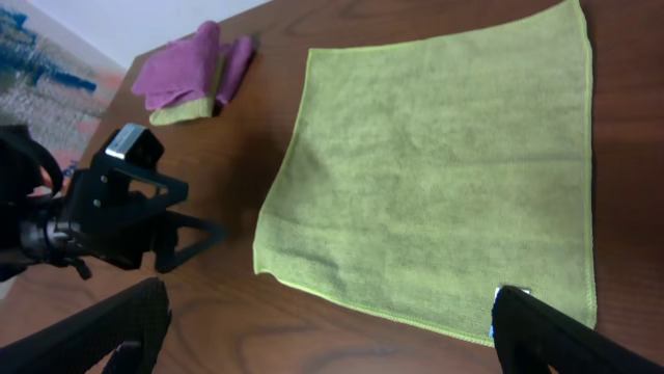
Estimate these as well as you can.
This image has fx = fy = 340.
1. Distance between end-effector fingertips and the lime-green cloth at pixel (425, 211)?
22.2 centimetres.
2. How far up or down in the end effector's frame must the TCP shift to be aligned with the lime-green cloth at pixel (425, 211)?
Down by 7.4 centimetres.
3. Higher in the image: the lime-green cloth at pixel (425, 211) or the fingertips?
The lime-green cloth at pixel (425, 211).
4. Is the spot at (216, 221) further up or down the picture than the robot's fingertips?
Up.
